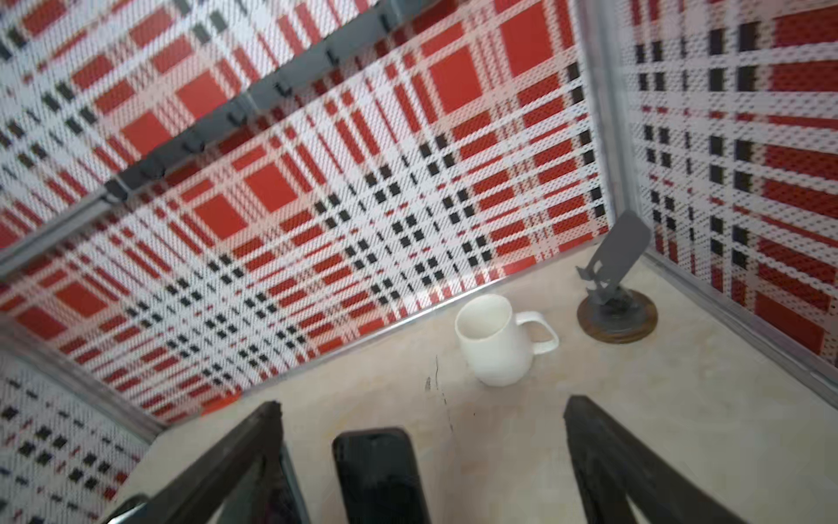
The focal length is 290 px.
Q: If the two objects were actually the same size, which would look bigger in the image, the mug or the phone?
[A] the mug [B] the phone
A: [B] the phone
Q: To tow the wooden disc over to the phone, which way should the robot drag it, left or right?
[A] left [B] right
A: [A] left
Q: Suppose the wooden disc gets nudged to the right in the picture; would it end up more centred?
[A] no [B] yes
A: [A] no
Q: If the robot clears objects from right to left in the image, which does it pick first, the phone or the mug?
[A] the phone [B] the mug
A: [B] the mug
